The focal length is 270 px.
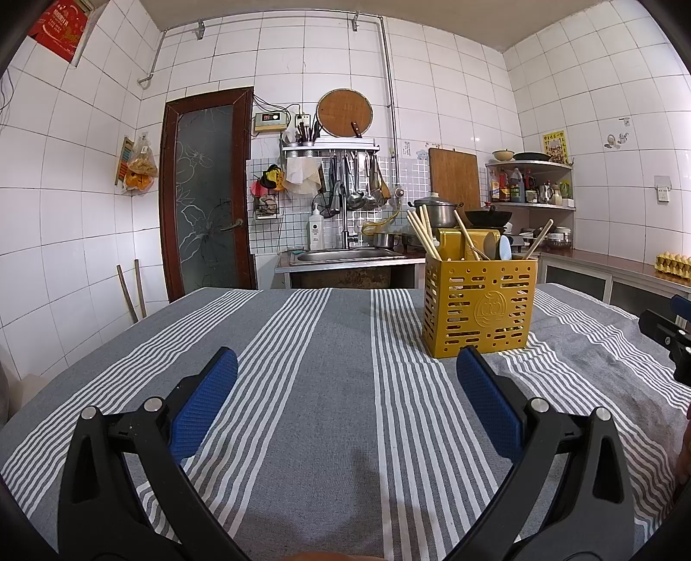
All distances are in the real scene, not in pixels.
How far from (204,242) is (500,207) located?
2.134 meters

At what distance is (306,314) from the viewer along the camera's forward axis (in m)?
0.476

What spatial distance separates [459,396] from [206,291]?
0.625 m

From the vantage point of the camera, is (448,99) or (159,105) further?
(448,99)

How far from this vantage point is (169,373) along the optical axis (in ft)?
0.851

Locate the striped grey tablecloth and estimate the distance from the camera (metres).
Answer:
(328, 345), 0.359 metres

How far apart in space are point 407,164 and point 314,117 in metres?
0.681

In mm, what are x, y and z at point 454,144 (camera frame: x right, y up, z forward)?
(806, 953, 1660)

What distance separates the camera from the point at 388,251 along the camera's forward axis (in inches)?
54.50

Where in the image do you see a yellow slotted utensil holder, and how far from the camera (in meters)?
[478, 309], 0.302 meters

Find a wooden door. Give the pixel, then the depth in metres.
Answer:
[207, 194], 1.456 metres

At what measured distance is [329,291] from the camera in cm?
61.4

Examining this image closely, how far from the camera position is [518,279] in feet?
0.955

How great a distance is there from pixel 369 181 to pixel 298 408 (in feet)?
4.972

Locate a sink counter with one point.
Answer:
(350, 257)

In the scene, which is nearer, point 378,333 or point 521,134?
point 378,333

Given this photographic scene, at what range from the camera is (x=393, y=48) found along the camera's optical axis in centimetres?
143.4

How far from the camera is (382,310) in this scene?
48.9 centimetres

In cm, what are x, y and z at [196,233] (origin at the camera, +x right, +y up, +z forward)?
(-93.5, 26.0, 149.0)

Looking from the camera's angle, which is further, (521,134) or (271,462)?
(521,134)

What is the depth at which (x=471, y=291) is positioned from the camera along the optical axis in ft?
0.979
